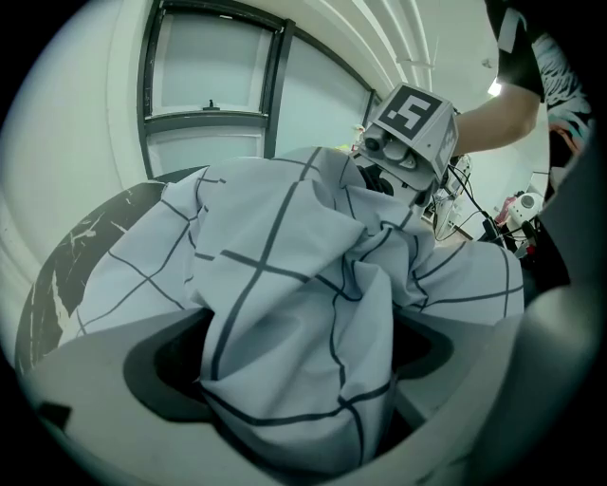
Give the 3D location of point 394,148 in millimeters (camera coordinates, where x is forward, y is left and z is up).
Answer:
(124, -100, 98)

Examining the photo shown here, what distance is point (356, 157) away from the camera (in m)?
0.177

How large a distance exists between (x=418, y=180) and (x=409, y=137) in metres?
0.045

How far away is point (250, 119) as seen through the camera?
82.6 cm

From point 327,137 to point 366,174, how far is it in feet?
5.777

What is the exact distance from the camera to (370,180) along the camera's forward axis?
0.516 ft

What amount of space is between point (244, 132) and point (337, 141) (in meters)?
1.271

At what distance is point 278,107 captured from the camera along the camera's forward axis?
33.95 inches

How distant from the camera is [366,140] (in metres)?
0.135

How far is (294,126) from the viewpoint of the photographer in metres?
1.115

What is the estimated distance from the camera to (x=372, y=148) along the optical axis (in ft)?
0.461

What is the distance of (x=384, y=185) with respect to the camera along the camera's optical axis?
0.472 feet

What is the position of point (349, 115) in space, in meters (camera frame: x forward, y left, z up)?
(1.481, -0.627, 1.634)

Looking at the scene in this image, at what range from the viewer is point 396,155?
0.122m

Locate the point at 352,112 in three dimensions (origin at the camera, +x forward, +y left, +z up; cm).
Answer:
(148.2, -67.6, 170.1)
